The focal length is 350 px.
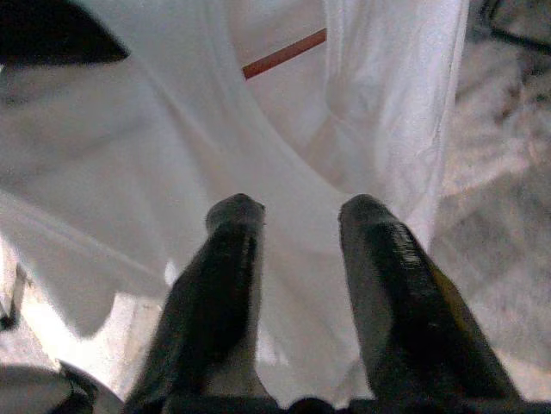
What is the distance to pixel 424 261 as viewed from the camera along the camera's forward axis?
68 millimetres

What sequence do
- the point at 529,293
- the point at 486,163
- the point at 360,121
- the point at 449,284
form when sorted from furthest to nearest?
the point at 486,163
the point at 529,293
the point at 360,121
the point at 449,284

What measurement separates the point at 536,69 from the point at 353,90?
994 millimetres

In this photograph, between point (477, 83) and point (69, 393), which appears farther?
point (477, 83)

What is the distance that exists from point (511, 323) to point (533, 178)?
360mm

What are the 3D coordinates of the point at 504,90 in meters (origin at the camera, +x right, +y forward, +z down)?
(0.614, 0.942, -0.305)

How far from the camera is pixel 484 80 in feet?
3.18

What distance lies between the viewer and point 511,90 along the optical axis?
94.0 cm

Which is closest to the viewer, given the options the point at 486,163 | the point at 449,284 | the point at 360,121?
the point at 449,284

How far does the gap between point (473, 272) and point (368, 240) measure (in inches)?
30.19

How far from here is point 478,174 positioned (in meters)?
0.84

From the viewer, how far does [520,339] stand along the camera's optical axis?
65.7 centimetres

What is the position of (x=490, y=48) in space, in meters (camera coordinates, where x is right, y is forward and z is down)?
(0.628, 1.030, -0.458)

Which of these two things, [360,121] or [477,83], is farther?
[477,83]

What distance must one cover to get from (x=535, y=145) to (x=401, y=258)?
3.316 ft

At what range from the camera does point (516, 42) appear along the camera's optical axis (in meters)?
0.98

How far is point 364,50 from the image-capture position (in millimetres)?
260

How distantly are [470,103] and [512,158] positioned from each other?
0.619 feet

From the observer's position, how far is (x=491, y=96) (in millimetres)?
939

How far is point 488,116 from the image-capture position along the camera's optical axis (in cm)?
90.8

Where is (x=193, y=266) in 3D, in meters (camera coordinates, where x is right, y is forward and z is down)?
(-0.016, 0.068, 0.012)

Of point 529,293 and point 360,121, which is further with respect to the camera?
point 529,293

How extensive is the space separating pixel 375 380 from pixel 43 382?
40.0 centimetres
